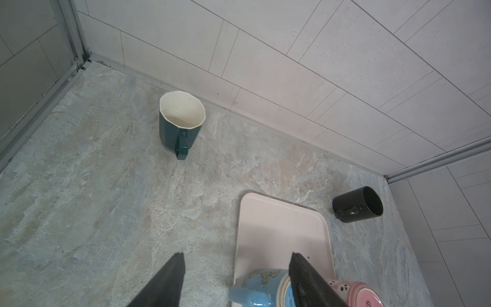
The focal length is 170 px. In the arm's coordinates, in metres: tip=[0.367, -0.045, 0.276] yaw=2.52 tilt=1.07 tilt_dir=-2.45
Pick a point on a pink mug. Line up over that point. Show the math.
Pink mug: pixel (355, 292)
Where the gripper would land: (172, 272)
Error right in the image ≈ 0.298 m
Error up in the image ≈ -0.033 m
Image right, in the arm's axes = (cos(yaw), sin(yaw)) = (cos(2.52), sin(2.52)) = (-0.813, 0.582)
Image up, in the arm's axes = (-sin(yaw), cos(yaw)) = (-0.582, -0.813)
Move = error right × image right + error up × image up = 0.298 × (-0.813, 0.582) + (-0.033) × (-0.582, -0.813) = (-0.223, 0.200) m
Goal = tip + move = (0.367, -0.045) + (-0.223, 0.200) = (0.144, 0.155) m
Length of the move = √((-0.223)² + 0.200²) = 0.300 m
Lined up to begin with (within 0.02 m)? 0.300 ≥ 0.02, so no
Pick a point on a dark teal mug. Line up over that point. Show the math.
Dark teal mug: pixel (181, 116)
Where the gripper would land: (172, 272)
Error right in the image ≈ -0.038 m (measured in the arm's xy plane; from this camera angle, the point appears right of the landing spot)
Error up in the image ≈ 0.275 m
Image right, in the arm's axes = (cos(yaw), sin(yaw)) = (cos(2.52), sin(2.52)) = (-0.813, 0.582)
Image up, in the arm's axes = (-sin(yaw), cos(yaw)) = (-0.582, -0.813)
Move = error right × image right + error up × image up = -0.038 × (-0.813, 0.582) + 0.275 × (-0.582, -0.813) = (-0.129, -0.246) m
Goal = tip + move = (0.367, -0.045) + (-0.129, -0.246) = (0.238, -0.291) m
Length of the move = √((-0.129)² + (-0.246)²) = 0.278 m
Lined up to begin with (within 0.02 m)? 0.278 ≥ 0.02, so no
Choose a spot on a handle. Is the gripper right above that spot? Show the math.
Handle: pixel (181, 148)
Where the gripper would land: (172, 272)
Error right in the image ≈ -0.028 m (measured in the arm's xy plane; from this camera angle, the point appears right of the landing spot)
Error up in the image ≈ 0.175 m
Image right, in the arm's axes = (cos(yaw), sin(yaw)) = (cos(2.52), sin(2.52)) = (-0.813, 0.582)
Image up, in the arm's axes = (-sin(yaw), cos(yaw)) = (-0.582, -0.813)
Move = error right × image right + error up × image up = -0.028 × (-0.813, 0.582) + 0.175 × (-0.582, -0.813) = (-0.079, -0.159) m
Goal = tip + move = (0.367, -0.045) + (-0.079, -0.159) = (0.288, -0.204) m
Length of the move = √((-0.079)² + (-0.159)²) = 0.178 m
Lined up (within 0.02 m)? 0.178 ≥ 0.02, so no
